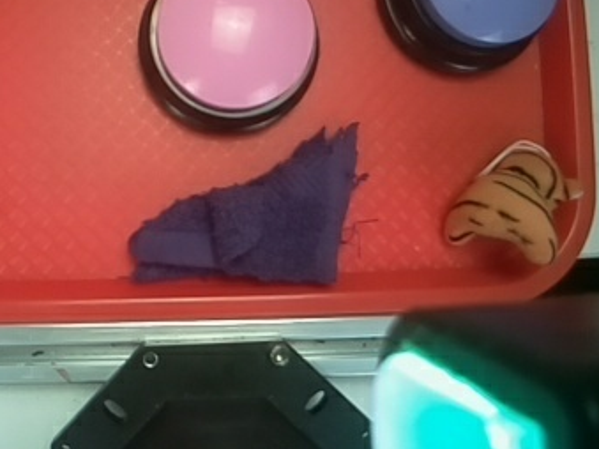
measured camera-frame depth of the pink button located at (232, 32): 26.1 centimeters
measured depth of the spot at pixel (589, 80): 31.8 centimeters
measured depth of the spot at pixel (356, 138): 29.7 centimeters
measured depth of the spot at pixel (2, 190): 26.5 centimeters
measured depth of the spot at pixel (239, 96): 26.3 centimeters
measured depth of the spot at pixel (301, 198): 28.3 centimeters
